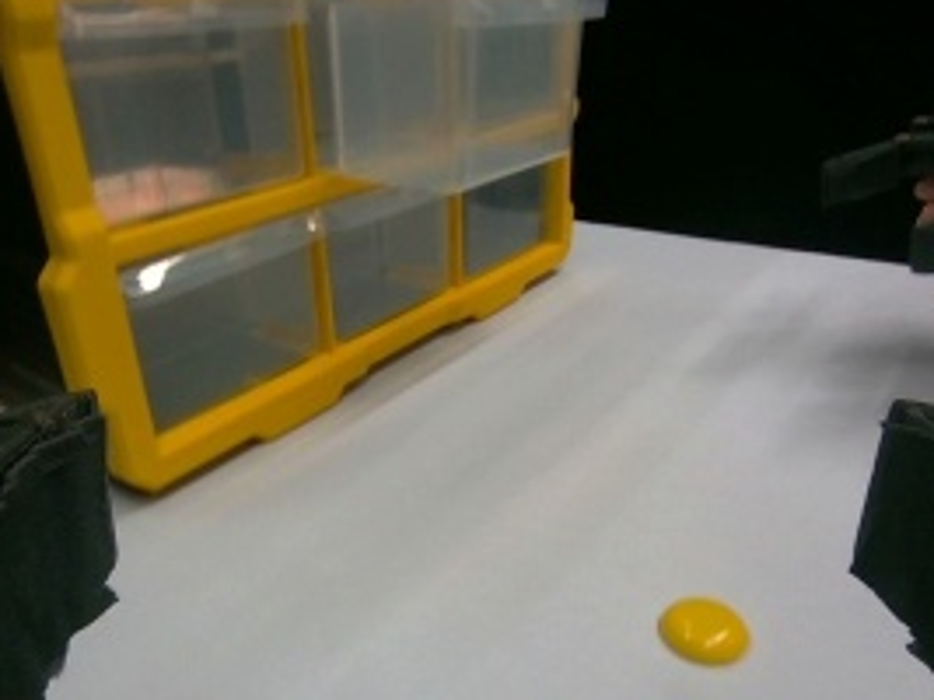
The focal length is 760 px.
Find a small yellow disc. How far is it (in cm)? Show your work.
Position in the image: (704, 631)
Edge pixels: (659, 631), (746, 631)
Apparent span = 746 - 659 = 87 px
Actual span ≈ 2.9 cm
Distance from the camera = focal length · actual span / apparent span = 760 · 2.9 / 87 = 25.3 cm
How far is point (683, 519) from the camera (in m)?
0.32
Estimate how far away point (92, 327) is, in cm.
29.4
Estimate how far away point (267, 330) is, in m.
0.38
